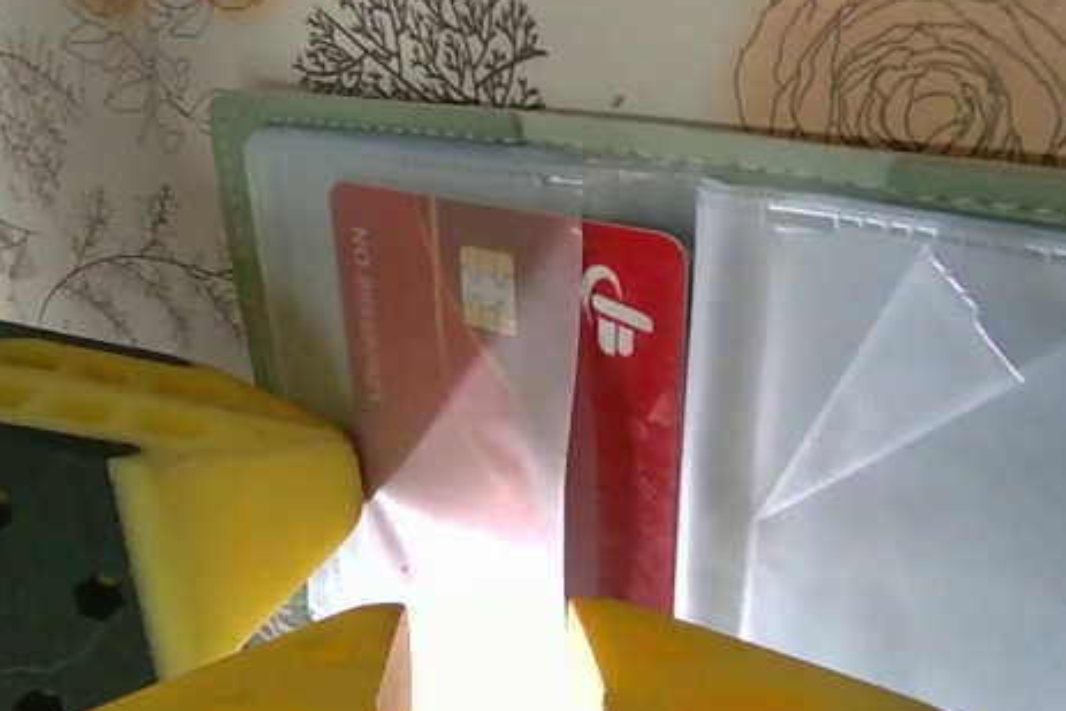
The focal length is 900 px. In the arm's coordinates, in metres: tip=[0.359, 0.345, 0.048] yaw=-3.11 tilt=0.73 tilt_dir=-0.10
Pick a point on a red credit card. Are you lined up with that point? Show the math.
Red credit card: at (634, 314)
Where the gripper would land if it went straight down: (630, 527)
Gap right in the image: about 0.000 m
Gap up in the image: about 0.028 m
Image right, in the arm's axes = (cos(yaw), sin(yaw)) = (cos(-3.11), sin(-3.11)) = (-1.000, -0.032)
Image up, in the arm's axes = (-sin(yaw), cos(yaw)) = (0.032, -1.000)
Move = gap right * image right + gap up * image up = 0.000 * (-1.000, -0.032) + 0.028 * (0.032, -1.000) = (0.001, -0.028) m
New position = tip + move = (0.359, 0.345) + (0.001, -0.028) = (0.360, 0.317) m
Distance to move = sqrt(0.001^2 + (-0.028)^2) = 0.028 m
Lined up (within 0.02 m)? 0.028 >= 0.02, so no
